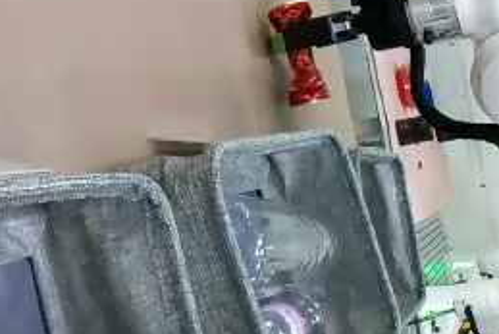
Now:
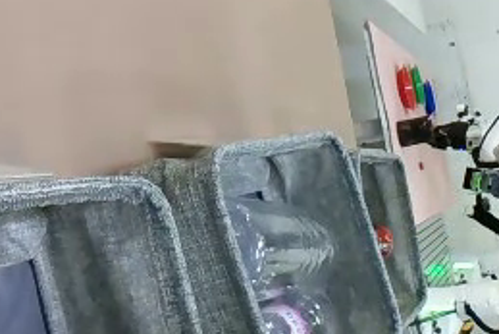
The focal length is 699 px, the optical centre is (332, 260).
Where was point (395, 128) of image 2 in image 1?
[394, 127]
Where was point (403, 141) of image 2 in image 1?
[402, 140]
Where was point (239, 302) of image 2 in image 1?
[239, 300]
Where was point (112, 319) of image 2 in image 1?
[111, 317]
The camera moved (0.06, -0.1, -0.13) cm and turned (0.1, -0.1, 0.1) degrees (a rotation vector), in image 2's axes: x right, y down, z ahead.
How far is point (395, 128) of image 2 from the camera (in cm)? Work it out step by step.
In image 1: (394, 127)
Lens distortion: small
Without the rotation = (394, 127) rotated by (-0.1, 0.1, -0.1) degrees = (395, 128)
Shift in x = 395 − 395 = 0 px, too small to triangulate
Depth ≈ 198.1 cm
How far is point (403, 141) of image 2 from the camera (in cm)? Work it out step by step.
In image 1: (402, 140)
Lens distortion: small
Without the rotation = (402, 140) rotated by (-0.1, 0.1, -0.1) degrees = (403, 141)
Shift in x = 403 − 403 = 0 px, too small to triangulate
Depth ≈ 203.0 cm
